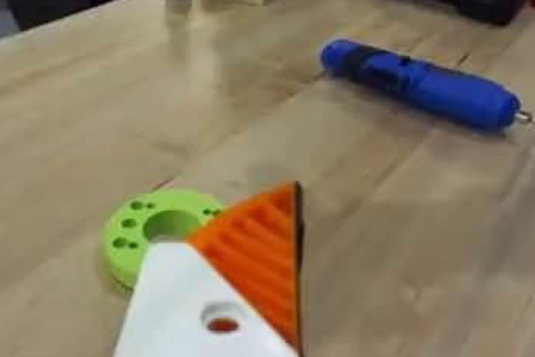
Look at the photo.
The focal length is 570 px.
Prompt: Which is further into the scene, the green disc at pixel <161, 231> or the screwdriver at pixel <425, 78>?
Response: The more distant is the screwdriver.

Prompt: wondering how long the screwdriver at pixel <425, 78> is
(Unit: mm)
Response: Best guess, 223 millimetres.

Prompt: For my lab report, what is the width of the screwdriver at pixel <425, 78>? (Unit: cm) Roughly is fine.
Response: 5 centimetres

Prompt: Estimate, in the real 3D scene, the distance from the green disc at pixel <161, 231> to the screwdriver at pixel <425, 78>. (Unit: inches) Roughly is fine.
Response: Approximately 12 inches.

